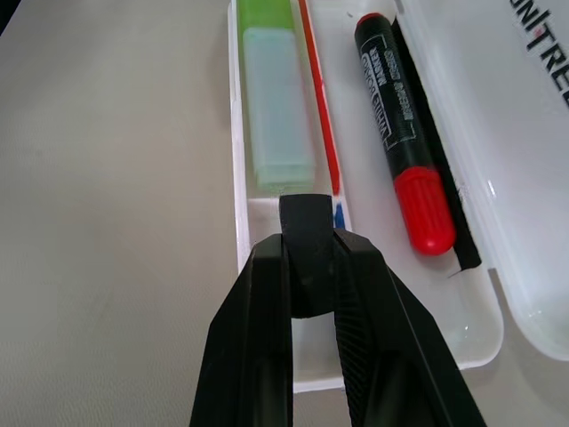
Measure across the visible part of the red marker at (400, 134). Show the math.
Physical size ≈ 1.7 cm
Edge pixels: (382, 140), (421, 129)
Size in pixels = √((421 − 382)² + (140 − 129)²) = 41 px
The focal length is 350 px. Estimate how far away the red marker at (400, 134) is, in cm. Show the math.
Distance = focal length × physical size ÷ size in pixels = 350 × 1.7 ÷ 41 = 14.5 cm
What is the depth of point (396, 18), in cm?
18.0
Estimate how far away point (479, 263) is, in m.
0.13
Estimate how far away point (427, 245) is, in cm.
13.7
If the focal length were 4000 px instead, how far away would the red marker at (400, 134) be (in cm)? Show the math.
Distance = focal length × physical size ÷ size in pixels = 4000 × 1.7 ÷ 41 = 165.9 cm
